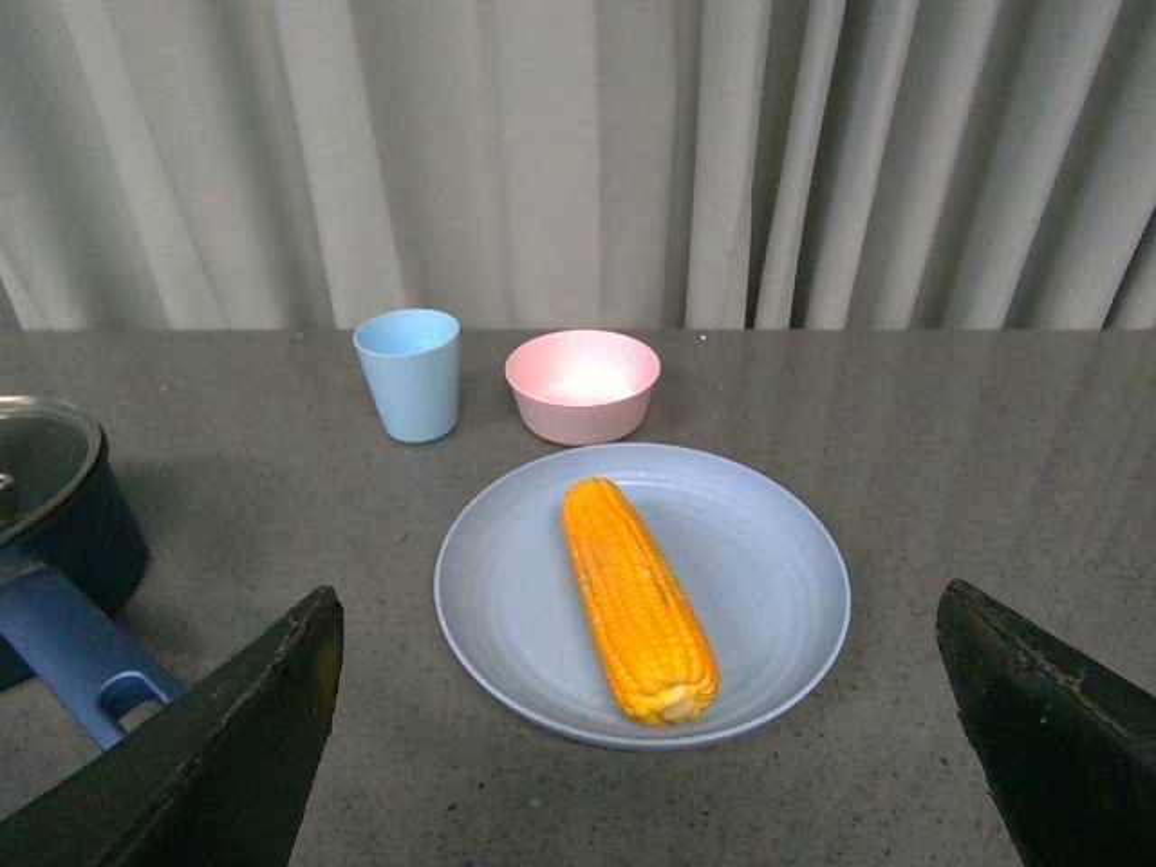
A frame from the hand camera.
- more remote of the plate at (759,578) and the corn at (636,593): plate
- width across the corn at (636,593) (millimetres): 50
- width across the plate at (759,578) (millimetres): 221
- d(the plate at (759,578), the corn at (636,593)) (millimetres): 98
